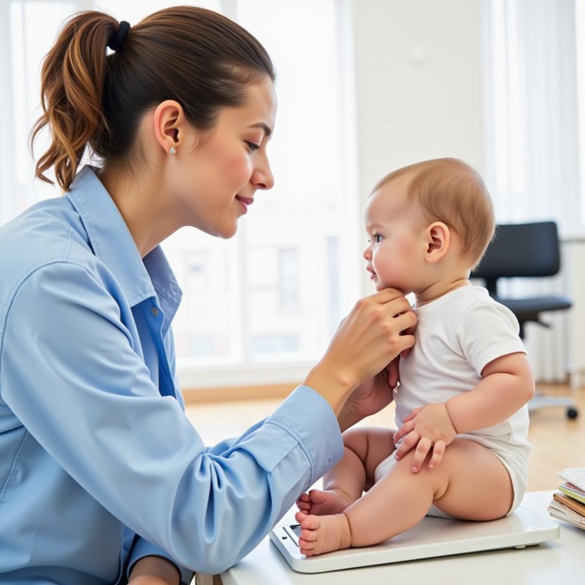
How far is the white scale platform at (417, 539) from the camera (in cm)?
91.8
